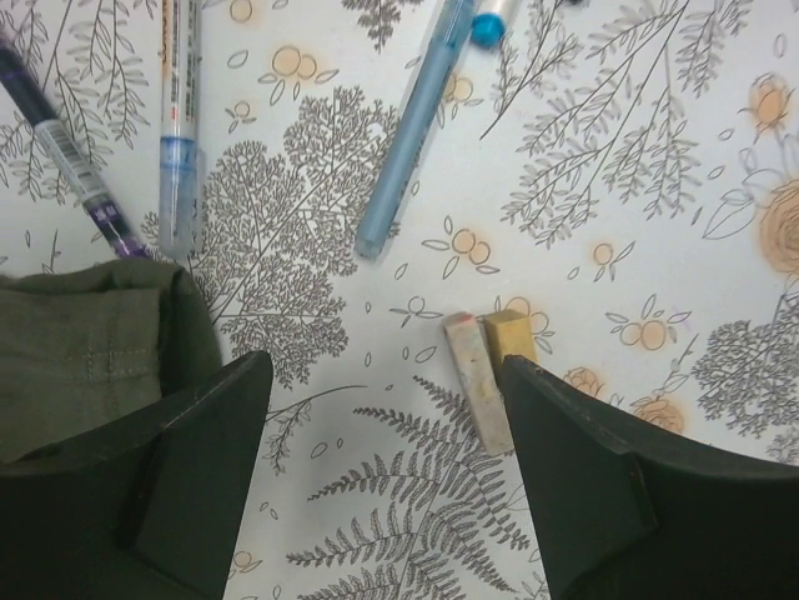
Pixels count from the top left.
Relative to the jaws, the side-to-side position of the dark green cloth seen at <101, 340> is 9.0 centimeters to the left.
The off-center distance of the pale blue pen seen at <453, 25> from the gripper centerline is 2.4 centimeters to the right.
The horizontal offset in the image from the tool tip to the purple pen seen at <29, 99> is 12.6 centimeters to the left.
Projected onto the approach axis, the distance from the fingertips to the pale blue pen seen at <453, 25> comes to 10.9 centimeters.
